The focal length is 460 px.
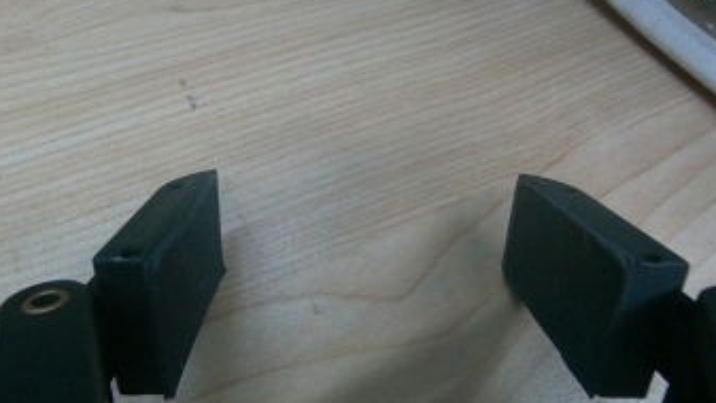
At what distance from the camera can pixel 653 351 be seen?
6.5 centimetres

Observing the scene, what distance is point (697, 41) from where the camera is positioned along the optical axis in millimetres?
144

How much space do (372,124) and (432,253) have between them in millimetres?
39

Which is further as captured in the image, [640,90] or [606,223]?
[640,90]

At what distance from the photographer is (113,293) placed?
0.209ft

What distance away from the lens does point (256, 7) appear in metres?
0.144

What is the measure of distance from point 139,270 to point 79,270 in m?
0.052

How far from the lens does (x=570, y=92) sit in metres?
0.137

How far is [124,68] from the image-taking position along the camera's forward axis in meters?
0.129

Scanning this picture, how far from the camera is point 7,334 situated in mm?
55

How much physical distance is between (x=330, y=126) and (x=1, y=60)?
0.100m

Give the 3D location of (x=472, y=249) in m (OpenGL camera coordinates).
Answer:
(0.027, -0.011, -0.113)

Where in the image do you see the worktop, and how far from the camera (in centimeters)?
(298,64), 13.4 centimeters

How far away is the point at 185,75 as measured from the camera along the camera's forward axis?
130mm

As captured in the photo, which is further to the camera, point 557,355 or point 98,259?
point 557,355

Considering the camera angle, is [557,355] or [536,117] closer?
[557,355]

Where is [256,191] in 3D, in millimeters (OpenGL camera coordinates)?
(-26, 2, -115)

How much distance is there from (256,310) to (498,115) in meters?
0.084
